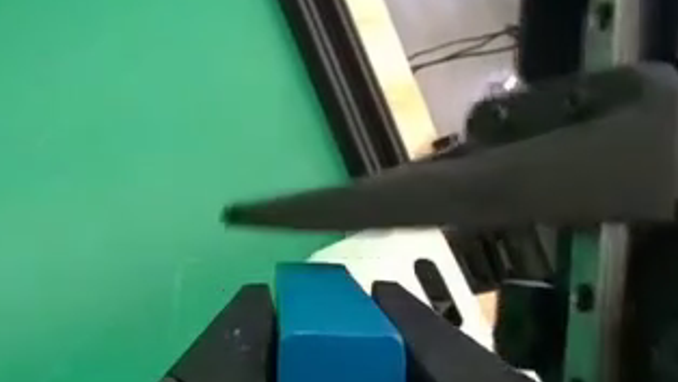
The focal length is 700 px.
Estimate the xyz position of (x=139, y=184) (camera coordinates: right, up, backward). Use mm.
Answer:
(-112, 4, -381)

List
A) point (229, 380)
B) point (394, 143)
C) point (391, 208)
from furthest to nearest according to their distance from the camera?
point (394, 143) → point (391, 208) → point (229, 380)

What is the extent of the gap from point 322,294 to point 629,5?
105mm

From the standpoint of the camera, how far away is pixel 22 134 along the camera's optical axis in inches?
13.00

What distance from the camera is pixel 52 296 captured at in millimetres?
318

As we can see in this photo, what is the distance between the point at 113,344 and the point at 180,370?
28.6 centimetres

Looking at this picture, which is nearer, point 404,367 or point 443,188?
point 404,367

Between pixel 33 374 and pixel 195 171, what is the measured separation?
162mm

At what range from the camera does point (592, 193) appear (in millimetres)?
137

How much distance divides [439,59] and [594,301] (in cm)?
284.9

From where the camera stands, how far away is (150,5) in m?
0.431

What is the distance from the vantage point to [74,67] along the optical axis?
367 millimetres

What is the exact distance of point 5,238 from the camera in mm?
307

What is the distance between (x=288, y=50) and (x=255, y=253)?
177 mm

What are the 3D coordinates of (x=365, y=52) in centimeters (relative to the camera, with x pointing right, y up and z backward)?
(2.1, 11.7, -60.4)

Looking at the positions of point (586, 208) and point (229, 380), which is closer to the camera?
point (229, 380)

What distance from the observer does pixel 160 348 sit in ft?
1.186

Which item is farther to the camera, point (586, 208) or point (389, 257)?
point (389, 257)

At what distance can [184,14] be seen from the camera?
45.5 cm

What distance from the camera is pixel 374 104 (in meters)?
0.592

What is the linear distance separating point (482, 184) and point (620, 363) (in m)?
0.057

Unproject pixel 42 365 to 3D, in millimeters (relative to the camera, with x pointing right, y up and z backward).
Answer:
(-136, -80, -303)

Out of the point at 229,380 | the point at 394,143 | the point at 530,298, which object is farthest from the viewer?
the point at 394,143
